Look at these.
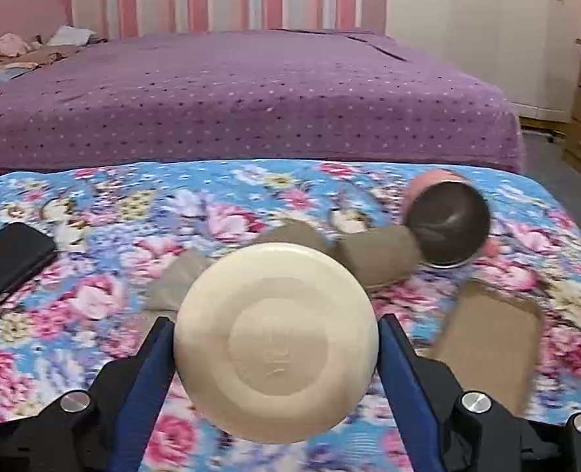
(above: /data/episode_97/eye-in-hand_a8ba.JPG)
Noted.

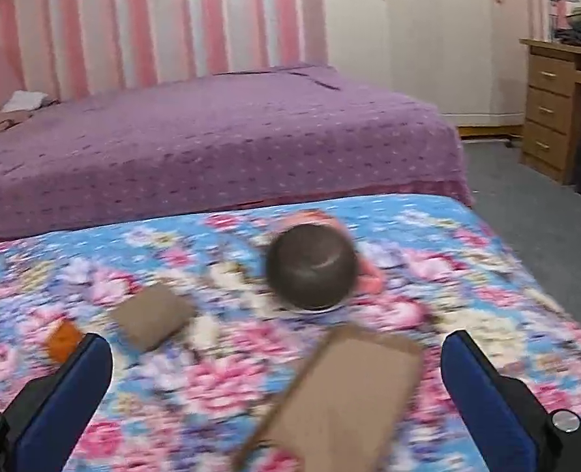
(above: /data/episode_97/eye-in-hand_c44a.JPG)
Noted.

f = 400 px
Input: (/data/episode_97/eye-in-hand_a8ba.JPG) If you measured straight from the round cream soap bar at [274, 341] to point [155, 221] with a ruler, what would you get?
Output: The distance separating the round cream soap bar at [274, 341] and point [155, 221] is roughly 29.4 cm.
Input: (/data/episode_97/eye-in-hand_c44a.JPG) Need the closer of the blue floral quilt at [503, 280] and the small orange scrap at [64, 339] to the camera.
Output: Of the blue floral quilt at [503, 280] and the small orange scrap at [64, 339], the shallower in depth is the small orange scrap.
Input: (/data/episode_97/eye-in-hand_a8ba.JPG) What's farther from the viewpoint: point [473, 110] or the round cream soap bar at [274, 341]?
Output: Of the two, point [473, 110] and the round cream soap bar at [274, 341], the farther is point [473, 110].
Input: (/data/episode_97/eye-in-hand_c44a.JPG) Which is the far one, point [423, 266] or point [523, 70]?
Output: Between point [423, 266] and point [523, 70], the one lying at greater depth is point [523, 70].
